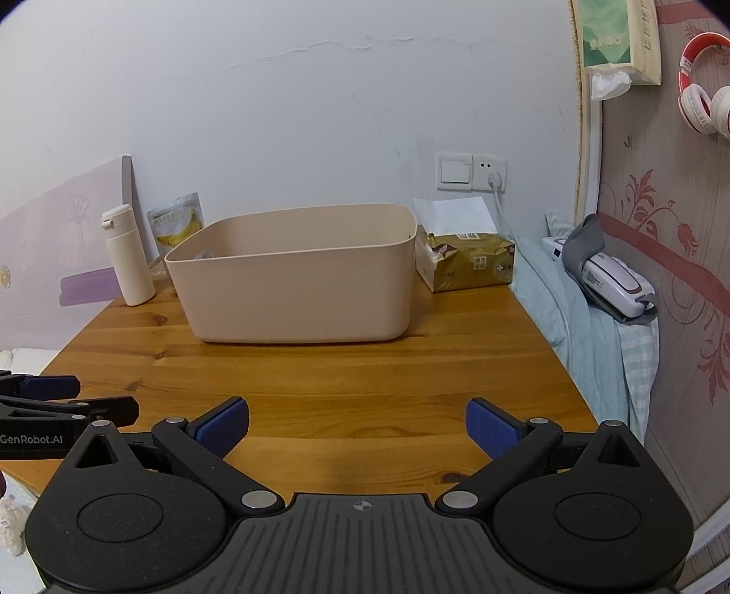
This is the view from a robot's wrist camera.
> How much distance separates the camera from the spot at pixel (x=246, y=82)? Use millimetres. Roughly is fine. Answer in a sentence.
From the viewpoint of this photo, the spot at pixel (x=246, y=82) is 597 mm away.
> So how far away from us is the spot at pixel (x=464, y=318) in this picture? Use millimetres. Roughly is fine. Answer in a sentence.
The z-distance from the camera to the spot at pixel (x=464, y=318) is 407 mm.
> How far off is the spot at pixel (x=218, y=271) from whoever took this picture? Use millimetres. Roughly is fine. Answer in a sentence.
Judging by eye, the spot at pixel (x=218, y=271) is 319 mm from the camera.
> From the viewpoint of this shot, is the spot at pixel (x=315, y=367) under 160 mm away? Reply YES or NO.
NO.
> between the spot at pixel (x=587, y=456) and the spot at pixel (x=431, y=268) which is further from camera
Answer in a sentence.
Seen from the camera, of the spot at pixel (x=587, y=456) and the spot at pixel (x=431, y=268) the further one is the spot at pixel (x=431, y=268).
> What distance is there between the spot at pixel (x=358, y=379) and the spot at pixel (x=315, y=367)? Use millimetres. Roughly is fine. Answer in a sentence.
Going straight from the spot at pixel (x=358, y=379) to the spot at pixel (x=315, y=367) covers 50 mm.
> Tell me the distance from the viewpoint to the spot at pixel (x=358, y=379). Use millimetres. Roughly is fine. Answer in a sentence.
The camera is separated from the spot at pixel (x=358, y=379) by 326 mm.
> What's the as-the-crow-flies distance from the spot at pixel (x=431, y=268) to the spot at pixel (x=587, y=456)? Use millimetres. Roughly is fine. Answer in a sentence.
The spot at pixel (x=431, y=268) and the spot at pixel (x=587, y=456) are 410 mm apart.
